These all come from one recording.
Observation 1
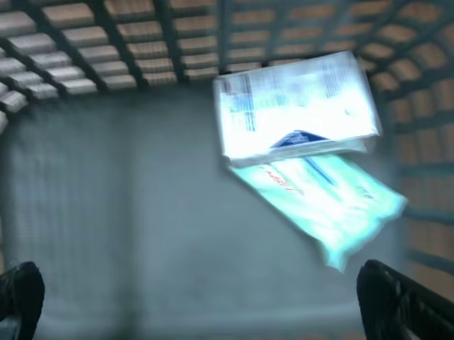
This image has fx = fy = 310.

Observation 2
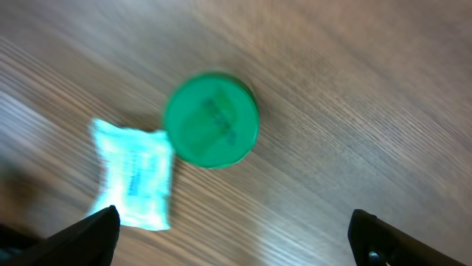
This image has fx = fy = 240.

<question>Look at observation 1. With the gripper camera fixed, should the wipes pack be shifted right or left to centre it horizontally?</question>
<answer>left</answer>
